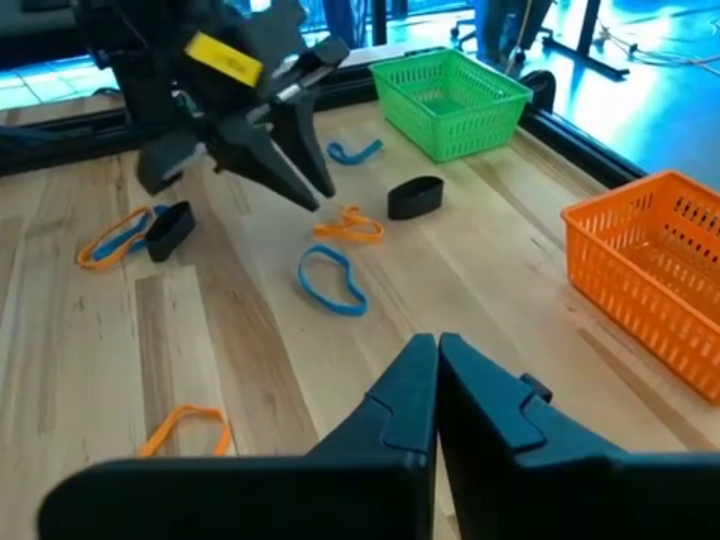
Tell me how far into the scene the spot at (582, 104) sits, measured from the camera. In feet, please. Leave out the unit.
8
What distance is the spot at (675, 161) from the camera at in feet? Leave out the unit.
7
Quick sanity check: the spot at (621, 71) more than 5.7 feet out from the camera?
Yes
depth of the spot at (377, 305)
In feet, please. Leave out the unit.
1
